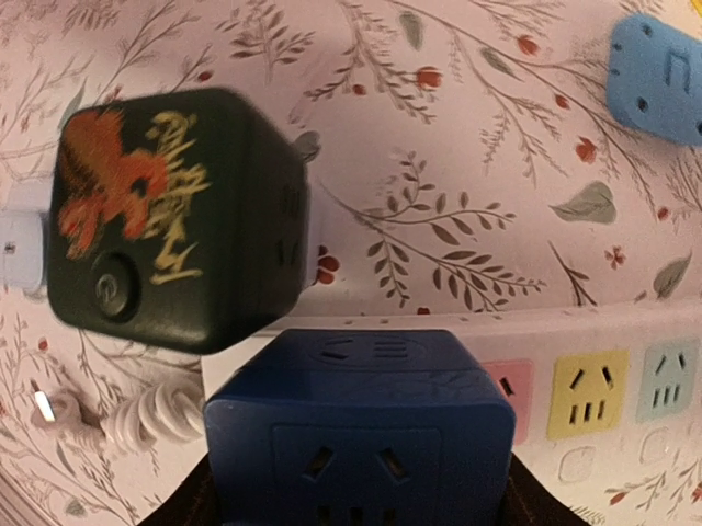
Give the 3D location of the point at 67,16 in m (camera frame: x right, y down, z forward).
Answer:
(-0.194, -0.166, 0.165)

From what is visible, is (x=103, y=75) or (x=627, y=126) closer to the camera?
(x=627, y=126)

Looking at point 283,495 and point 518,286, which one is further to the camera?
point 518,286

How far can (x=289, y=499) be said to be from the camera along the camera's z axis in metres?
0.062

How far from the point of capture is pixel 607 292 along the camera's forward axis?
5.52 inches

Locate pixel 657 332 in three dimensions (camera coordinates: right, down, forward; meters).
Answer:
(0.118, 0.028, 0.109)

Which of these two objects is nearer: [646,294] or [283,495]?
[283,495]

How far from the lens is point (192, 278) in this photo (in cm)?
6.7

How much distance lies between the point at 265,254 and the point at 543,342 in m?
0.095

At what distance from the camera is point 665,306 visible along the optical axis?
0.137 m

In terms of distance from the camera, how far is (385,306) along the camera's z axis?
0.491 feet

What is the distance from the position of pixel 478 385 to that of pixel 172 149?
7.6 cm

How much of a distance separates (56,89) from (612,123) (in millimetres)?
310

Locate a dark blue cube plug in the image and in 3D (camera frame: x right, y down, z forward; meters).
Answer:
(358, 429), at (0.001, 0.029, 0.060)

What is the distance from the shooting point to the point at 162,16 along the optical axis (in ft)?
0.516

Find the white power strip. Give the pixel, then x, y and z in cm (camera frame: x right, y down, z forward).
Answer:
(570, 395), at (7.9, 4.9, 11.4)

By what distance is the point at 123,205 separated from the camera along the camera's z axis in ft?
0.223

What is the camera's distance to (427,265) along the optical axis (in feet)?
0.485
